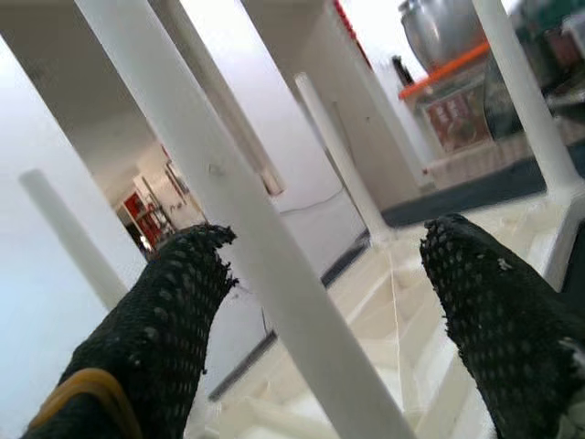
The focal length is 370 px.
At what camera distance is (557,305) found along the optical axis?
0.208 ft

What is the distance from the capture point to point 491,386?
71mm

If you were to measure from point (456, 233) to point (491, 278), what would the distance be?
15 millimetres

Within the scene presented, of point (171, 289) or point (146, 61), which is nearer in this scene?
point (171, 289)

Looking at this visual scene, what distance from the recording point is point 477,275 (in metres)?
0.076

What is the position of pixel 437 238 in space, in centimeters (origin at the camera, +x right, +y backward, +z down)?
(3.5, -9.1, 0.6)

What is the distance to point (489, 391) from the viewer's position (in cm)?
7.2

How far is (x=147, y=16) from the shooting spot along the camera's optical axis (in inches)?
7.08

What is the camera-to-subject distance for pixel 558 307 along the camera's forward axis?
63 mm

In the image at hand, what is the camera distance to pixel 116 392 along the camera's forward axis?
6.1cm

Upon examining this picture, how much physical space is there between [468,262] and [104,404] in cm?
7.4

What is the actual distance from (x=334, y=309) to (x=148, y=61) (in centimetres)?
14.5

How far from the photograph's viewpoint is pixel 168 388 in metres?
0.066

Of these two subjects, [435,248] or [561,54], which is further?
[561,54]

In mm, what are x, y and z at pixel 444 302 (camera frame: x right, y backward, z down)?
(36, -89, 21)

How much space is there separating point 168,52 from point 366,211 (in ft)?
1.673

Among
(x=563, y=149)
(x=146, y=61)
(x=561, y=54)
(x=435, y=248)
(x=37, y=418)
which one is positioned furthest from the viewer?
(x=561, y=54)

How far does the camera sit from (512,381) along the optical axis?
0.065 meters

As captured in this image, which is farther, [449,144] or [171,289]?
[449,144]

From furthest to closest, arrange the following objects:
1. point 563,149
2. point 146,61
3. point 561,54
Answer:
point 561,54 → point 563,149 → point 146,61

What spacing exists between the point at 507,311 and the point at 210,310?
0.060 meters

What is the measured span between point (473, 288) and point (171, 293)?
0.061 metres

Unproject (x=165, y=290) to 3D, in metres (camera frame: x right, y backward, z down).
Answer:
(-0.024, -0.070, 0.015)
